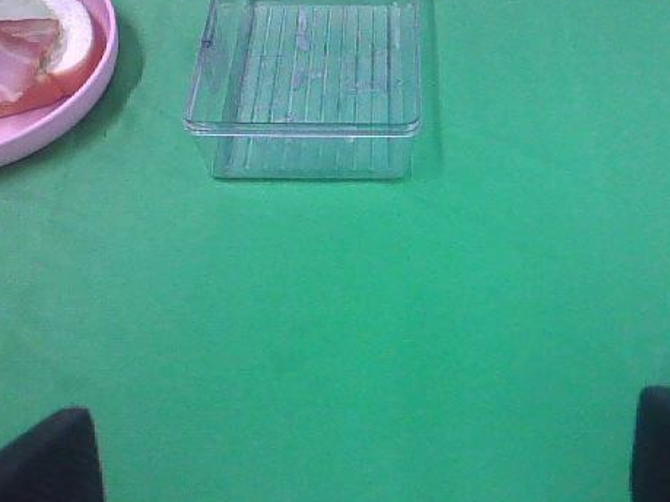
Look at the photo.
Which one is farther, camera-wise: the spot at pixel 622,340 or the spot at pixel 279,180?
From the camera's viewpoint, the farther of the spot at pixel 622,340 and the spot at pixel 279,180 is the spot at pixel 279,180.
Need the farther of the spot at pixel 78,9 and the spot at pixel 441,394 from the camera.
In this photo, of the spot at pixel 78,9 and the spot at pixel 441,394, the more distant one is the spot at pixel 78,9.
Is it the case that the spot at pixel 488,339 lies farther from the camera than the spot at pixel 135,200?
no
